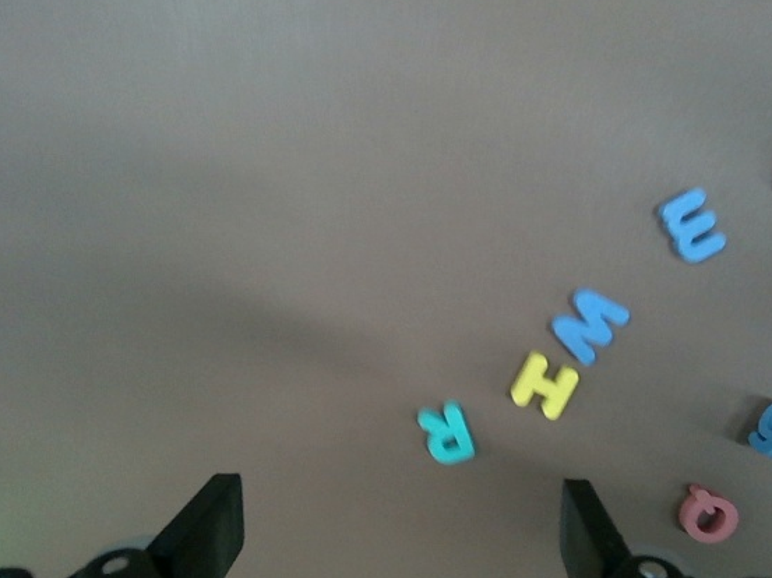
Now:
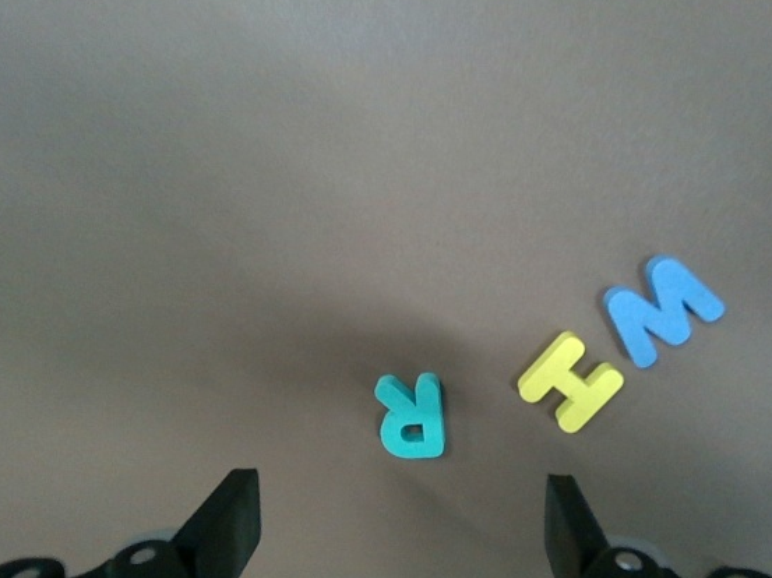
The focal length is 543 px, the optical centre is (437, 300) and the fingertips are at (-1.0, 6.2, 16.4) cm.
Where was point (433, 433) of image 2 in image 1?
[465, 442]
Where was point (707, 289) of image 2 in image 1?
[614, 304]
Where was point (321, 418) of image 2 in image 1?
[385, 447]
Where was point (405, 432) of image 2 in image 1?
[446, 445]
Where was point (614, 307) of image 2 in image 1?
[559, 330]
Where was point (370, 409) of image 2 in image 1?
[417, 434]
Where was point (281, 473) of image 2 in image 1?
[354, 485]
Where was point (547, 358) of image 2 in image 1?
[525, 372]
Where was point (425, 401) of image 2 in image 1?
[453, 420]
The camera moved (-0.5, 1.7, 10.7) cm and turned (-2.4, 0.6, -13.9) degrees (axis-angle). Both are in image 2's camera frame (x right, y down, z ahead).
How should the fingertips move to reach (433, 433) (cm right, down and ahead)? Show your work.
Match in image 1: (465, 442)
Lens distortion: small, but there's too little parallax to triangulate reliably
Depth ≈ 21.7 cm
Right of the camera = (x - centre x) · depth / focal length = (433 - 437) · 21.7 / 543 = -0.2 cm
Down from the camera = (y - centre y) · depth / focal length = (433 - 300) · 21.7 / 543 = 5.3 cm
From the fingertips = (right, down, depth) - fingertips = (-0.2, 5.3, 21.7) - (-1.0, 6.2, 16.4) = (0.8, -0.9, 5.3) cm
If I closed now, would that point be between the fingertips? no
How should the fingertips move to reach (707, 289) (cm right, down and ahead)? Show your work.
Match in image 1: (614, 304)
Lens distortion: small
Corrected for the turn = (614, 304) rotated by (2.4, -0.6, 13.9) degrees = (604, 323)
Parallax in x = 604 - 707 = -103 px
Pixels from centre = 604 - 437 = 167 px
Depth = (focal length · move right - pixels from centre · move ahead) / parallax = (543 · (-0.5) - 167 · 10.7) / (-103) = (-271.5 - 1786.9) / (-103) = -2058.4 / (-103) = 20.0 cm
Right of the camera = (x - centre x) · depth / focal length = (707 - 437) · 20.0 / 543 = 9.9 cm
Down from the camera = (y - centre y) · depth / focal length = (289 - 300) · 20.0 / 543 = -0.4 cm
From the fingertips = (right, down, depth) - fingertips = (9.9, -0.4, 20.0) - (-1.0, 6.2, 16.4) = (10.9, -6.6, 3.6) cm
If I closed now, would that point be between the fingertips? no
